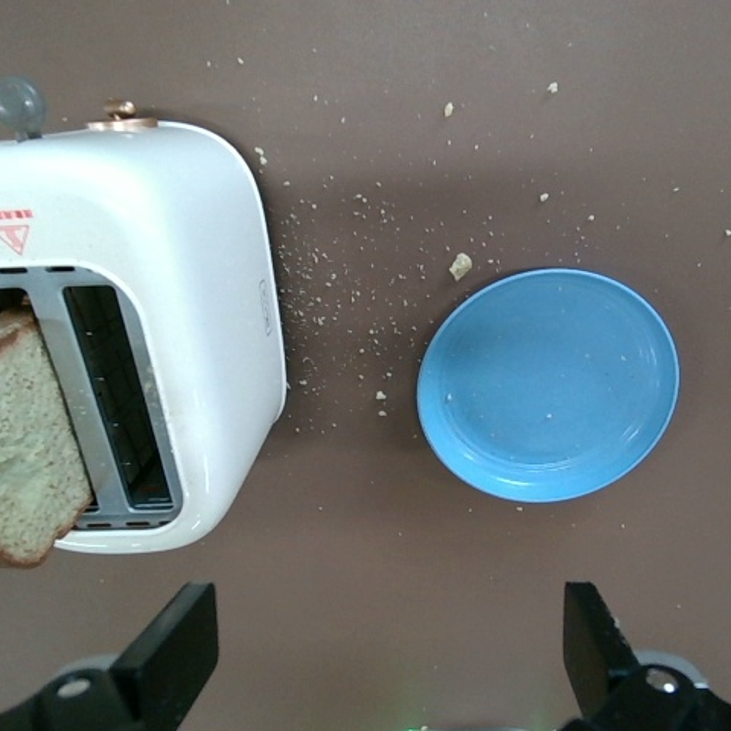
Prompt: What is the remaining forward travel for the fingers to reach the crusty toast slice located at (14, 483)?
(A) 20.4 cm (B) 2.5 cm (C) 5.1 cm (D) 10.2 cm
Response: (D) 10.2 cm

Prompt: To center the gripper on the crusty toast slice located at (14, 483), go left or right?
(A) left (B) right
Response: (A) left

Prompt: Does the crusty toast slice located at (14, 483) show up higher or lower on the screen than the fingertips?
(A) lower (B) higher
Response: (B) higher

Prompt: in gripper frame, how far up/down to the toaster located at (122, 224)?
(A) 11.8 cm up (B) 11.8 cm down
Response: (A) 11.8 cm up

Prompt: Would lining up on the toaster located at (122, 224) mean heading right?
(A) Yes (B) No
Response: (B) No

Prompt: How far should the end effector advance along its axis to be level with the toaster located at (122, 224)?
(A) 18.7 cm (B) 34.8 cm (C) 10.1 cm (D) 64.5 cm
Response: (C) 10.1 cm

